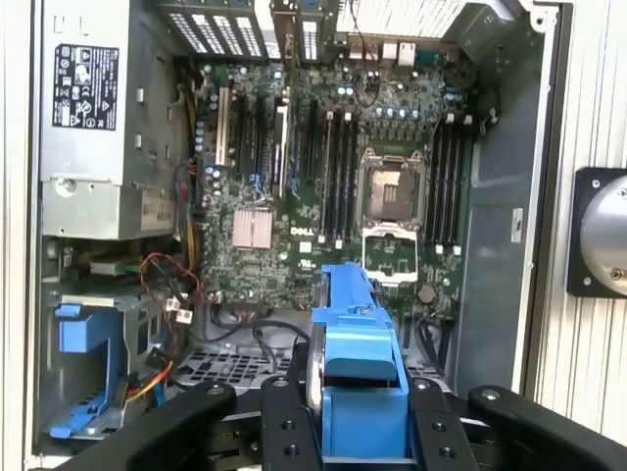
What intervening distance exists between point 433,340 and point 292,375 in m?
0.41

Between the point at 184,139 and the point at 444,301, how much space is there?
0.36 meters

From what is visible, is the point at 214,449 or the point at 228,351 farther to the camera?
the point at 228,351

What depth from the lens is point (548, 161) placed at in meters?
0.32

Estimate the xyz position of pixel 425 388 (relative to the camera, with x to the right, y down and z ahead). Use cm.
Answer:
(3.3, 4.3, 11.2)

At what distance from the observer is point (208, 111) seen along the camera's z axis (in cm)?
45.0

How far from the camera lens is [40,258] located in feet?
1.05

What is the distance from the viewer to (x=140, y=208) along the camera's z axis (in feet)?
1.15

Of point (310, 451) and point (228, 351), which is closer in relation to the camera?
point (310, 451)

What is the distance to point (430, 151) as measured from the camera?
1.493 feet

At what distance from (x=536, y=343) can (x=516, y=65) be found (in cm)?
25.3

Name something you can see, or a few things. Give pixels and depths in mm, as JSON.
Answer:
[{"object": "motherboard", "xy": [323, 176], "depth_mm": 454}]

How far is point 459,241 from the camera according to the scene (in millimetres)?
461

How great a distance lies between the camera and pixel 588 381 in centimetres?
49.7

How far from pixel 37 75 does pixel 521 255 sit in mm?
425

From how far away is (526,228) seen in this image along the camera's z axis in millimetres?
329

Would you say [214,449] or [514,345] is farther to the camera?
[514,345]

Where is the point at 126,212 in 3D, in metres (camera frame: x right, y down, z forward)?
(-0.157, -0.024, 0.326)
